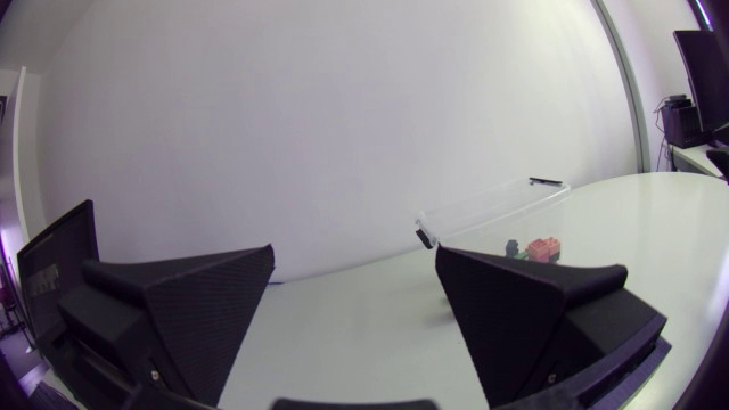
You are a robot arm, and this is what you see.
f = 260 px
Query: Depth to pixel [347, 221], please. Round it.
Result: Approximately 79 cm.
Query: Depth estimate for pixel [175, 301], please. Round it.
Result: Approximately 5 cm.
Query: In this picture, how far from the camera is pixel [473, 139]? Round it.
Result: Approximately 75 cm.
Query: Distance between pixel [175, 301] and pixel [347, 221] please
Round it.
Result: Approximately 74 cm.
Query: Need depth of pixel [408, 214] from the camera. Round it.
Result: Approximately 78 cm.
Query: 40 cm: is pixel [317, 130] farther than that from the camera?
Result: Yes.
